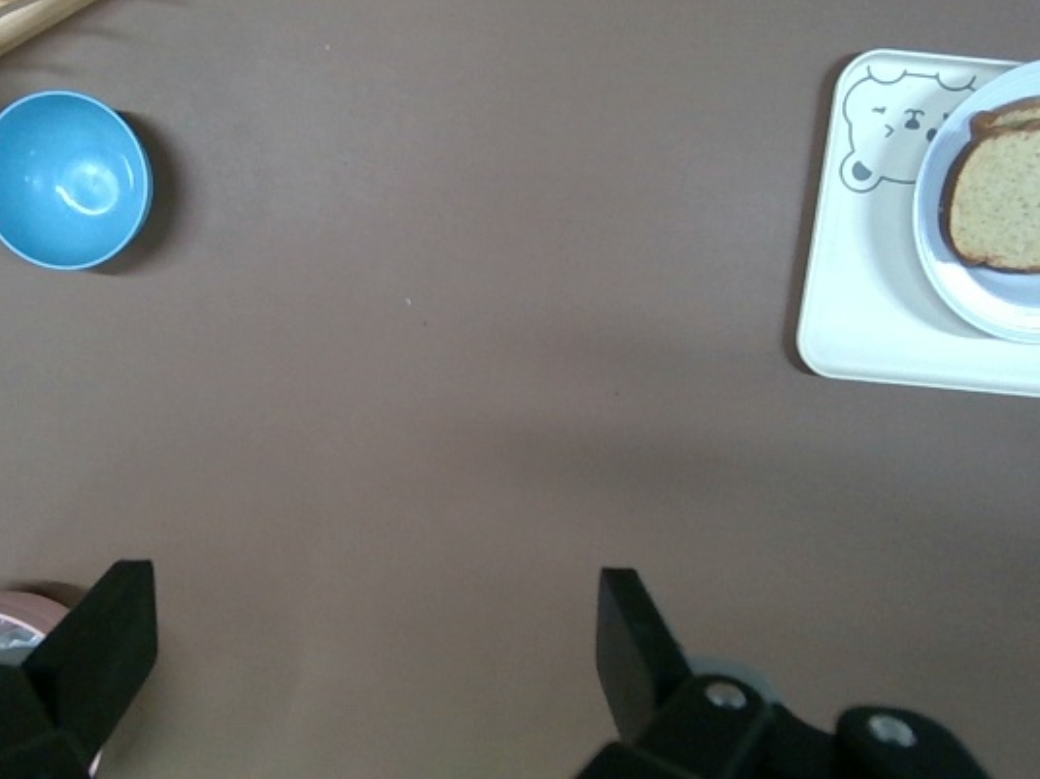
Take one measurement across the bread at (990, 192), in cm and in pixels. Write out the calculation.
Physical span ≈ 10.5 cm
Edge pixels: (990, 126), (990, 266)
Span in the image = 266 − 126 = 140 px
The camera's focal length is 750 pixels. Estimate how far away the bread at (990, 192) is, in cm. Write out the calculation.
Depth = focal length × physical span / span in the image = 750 × 10.5 / 140 = 56.2 cm
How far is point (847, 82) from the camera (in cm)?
60.3
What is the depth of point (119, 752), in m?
0.682
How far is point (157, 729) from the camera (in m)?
0.679
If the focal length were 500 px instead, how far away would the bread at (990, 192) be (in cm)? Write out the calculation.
Depth = focal length × physical span / span in the image = 500 × 10.5 / 140 = 37.5 cm
